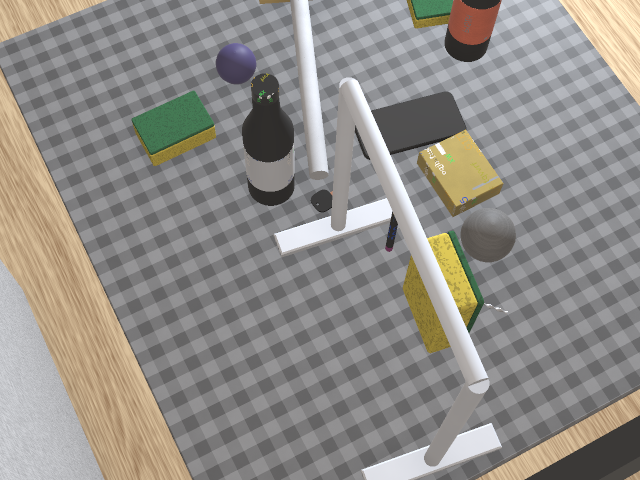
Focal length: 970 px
- how far away is the spot at (335, 188) from the camera in this shot
[m]
- Around 1.10 metres.
- Next: the key located at (322, 200) or the sponge located at (456, 285), which is closer to the camera?
- The sponge.
- Estimate the camera's range to the spot at (520, 170). [m]
- Around 1.25 metres.
- What's the depth to the ball located at (488, 235)? [m]
- Around 1.14 metres.
- Need the closer of the spot at (48, 249) and the spot at (305, 23) to the camera.
- The spot at (305, 23).
- Measure how far the spot at (520, 170) and the sponge located at (456, 285) are from each other. [m]
- Around 0.45 metres.
- How far into the scene is the spot at (119, 263), counting from the camera? [m]
- Around 1.19 metres.
- How do the spot at (611, 30) and the spot at (263, 184) compare, which is closer to the camera?
- The spot at (263, 184).
